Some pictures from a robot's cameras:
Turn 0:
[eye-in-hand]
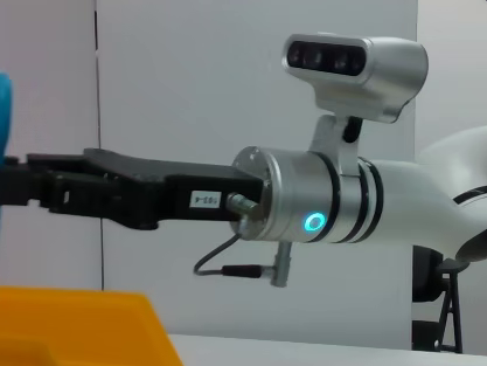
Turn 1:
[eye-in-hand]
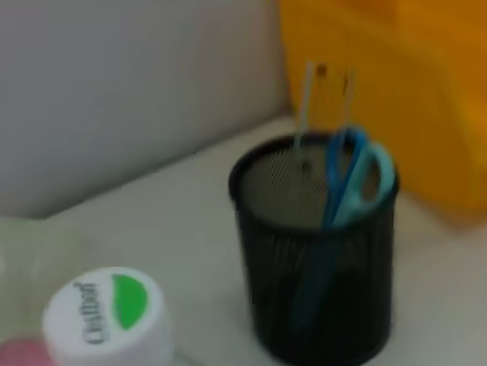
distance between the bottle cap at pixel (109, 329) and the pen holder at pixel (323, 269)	0.16 metres
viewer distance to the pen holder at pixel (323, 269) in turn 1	0.33 metres
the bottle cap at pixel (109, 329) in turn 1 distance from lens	0.19 metres
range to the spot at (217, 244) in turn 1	0.49 metres
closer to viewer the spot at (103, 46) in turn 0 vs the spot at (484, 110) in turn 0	The spot at (103, 46) in turn 0
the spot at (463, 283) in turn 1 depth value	0.44 metres
